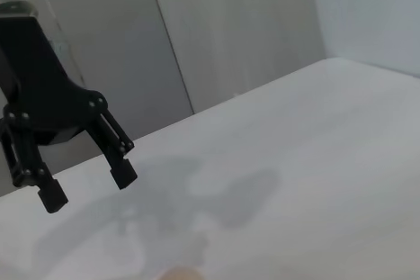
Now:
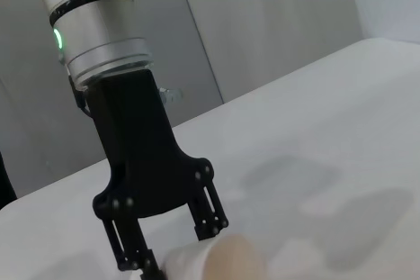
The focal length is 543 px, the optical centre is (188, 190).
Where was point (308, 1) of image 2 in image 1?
[275, 13]
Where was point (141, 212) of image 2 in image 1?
moved
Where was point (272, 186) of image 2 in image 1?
[232, 207]
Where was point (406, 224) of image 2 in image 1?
[355, 252]
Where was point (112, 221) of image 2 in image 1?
moved
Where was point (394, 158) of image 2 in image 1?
[348, 184]
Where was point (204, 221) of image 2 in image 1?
moved
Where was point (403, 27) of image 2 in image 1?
[363, 50]
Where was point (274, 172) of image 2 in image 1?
[234, 192]
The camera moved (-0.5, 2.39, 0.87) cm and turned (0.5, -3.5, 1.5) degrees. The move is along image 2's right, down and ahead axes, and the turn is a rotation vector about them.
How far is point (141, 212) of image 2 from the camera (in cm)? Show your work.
Match in image 1: it moved, so can't triangulate
Estimated depth ≈ 34.4 cm
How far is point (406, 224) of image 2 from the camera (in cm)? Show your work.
Match in image 1: (355, 252)
Lens distortion: small
With the camera's turn undone = (355, 252) rotated by (-0.5, 3.5, -1.5) degrees = (394, 253)
Disparity in y = 253 - 224 = 29 px
Pixels from centre = 253 - 190 = 63 px
Depth = (focal length × move down - pixels from centre × move ahead) / disparity = (543 × 2.39 - 63 × 0.87) / 29 = (1297.77 - 54.81) / 29 = 1242.96 / 29 = 42.9 cm
